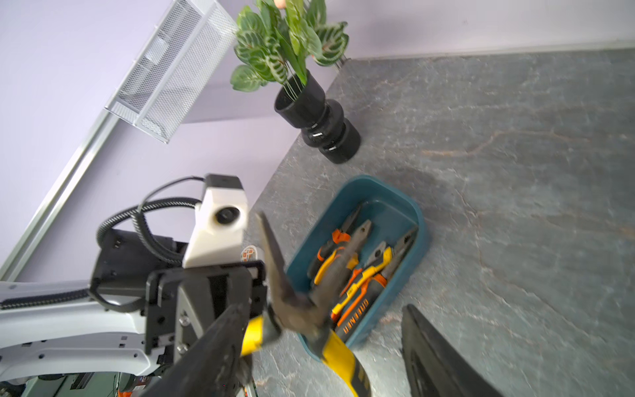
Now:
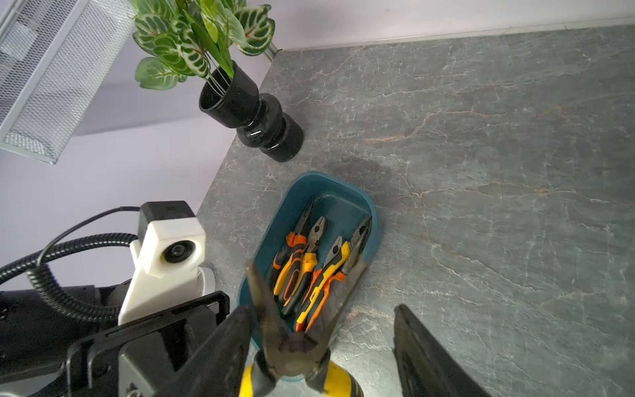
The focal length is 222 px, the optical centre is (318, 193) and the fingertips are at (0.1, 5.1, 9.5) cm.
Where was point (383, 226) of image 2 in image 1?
[430, 239]
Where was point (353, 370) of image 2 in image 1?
[380, 372]
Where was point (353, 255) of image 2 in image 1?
[395, 261]
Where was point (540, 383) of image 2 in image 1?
out of view
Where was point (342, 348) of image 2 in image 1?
[372, 348]
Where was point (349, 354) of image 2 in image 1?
[377, 356]
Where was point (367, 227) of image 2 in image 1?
[412, 238]
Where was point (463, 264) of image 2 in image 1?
[517, 295]
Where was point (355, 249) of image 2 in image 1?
[397, 257]
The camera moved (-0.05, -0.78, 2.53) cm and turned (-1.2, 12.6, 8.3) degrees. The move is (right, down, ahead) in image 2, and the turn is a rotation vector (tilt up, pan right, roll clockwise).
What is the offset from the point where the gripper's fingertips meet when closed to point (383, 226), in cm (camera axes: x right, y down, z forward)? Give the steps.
Same point in image 1: (430, 239)
Lens distortion: small
With the camera's turn undone = (430, 239) rotated by (1.2, -12.6, -8.3) degrees = (378, 219)
Parallax in y = 219 - 226 = -7 px, too small to triangulate
Depth by eye ≈ 32.9 cm
Right of the camera ≈ 9.5 cm
Down from the camera ≈ 4.6 cm
From the fingertips = (right, down, depth) - fingertips = (9.5, 4.6, 32.9) - (0.1, 5.1, 9.5) = (9.4, -0.5, 23.4) cm
Between the fingers? no
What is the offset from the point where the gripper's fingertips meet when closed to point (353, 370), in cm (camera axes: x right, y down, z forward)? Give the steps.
Same point in image 1: (380, 372)
Lens distortion: small
With the camera's turn undone = (380, 372) rotated by (1.2, -12.6, -8.3) degrees = (352, 350)
Parallax in y = 350 - 370 = -20 px
Pixels from centre = 350 - 193 = 157 px
Depth = (focal length × move down - pixels from centre × move ahead) / parallax = (222 × (-0.78) - 157 × 2.53) / (-20) = (-173.16 - 397.21) / (-20) = -570.37 / (-20) = 28.5 cm
Right of the camera ≈ 4.4 cm
Down from the camera ≈ 21.2 cm
From the fingertips = (right, down, depth) - fingertips = (4.4, 21.2, 28.5) - (0.1, 5.1, 9.5) = (4.3, 16.1, 19.0) cm
Between the fingers? no
